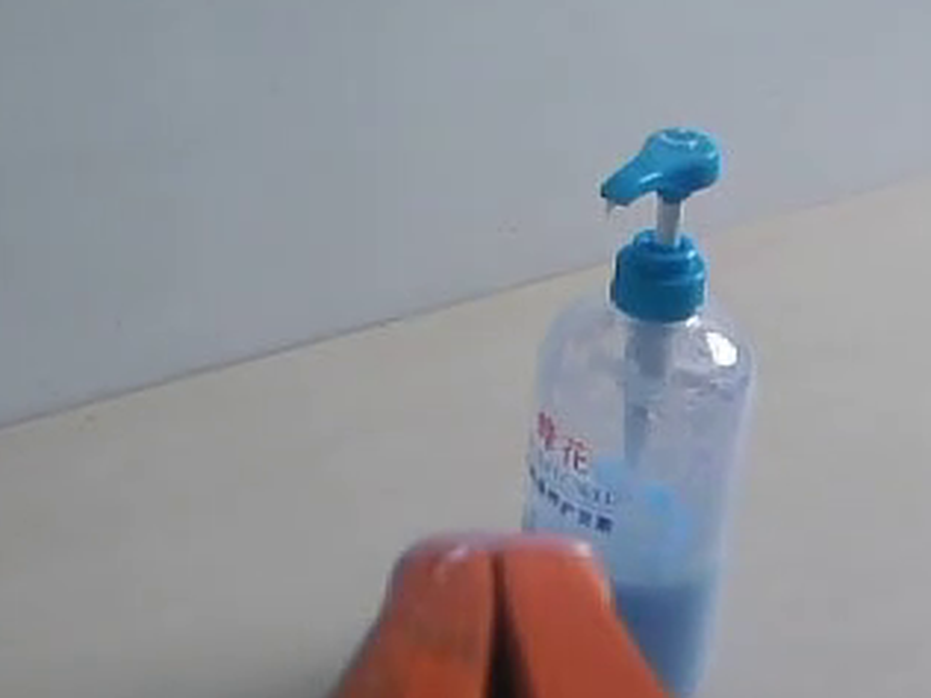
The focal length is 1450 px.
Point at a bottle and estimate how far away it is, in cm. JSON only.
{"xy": [646, 375], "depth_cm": 52.0}
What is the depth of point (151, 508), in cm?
71.9
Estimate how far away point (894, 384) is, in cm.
82.9
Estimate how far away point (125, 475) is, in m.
0.739
